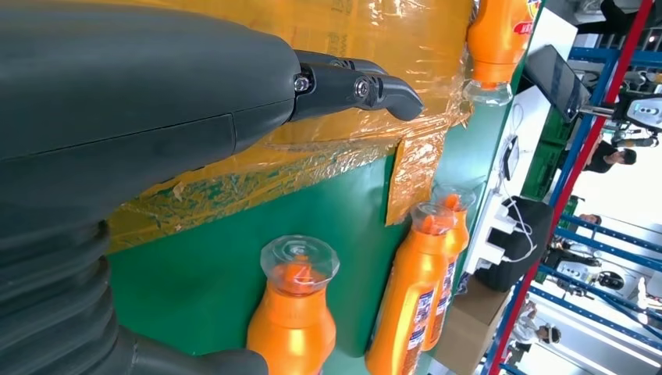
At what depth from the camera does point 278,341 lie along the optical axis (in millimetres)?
274

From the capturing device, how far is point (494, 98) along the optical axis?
0.469m
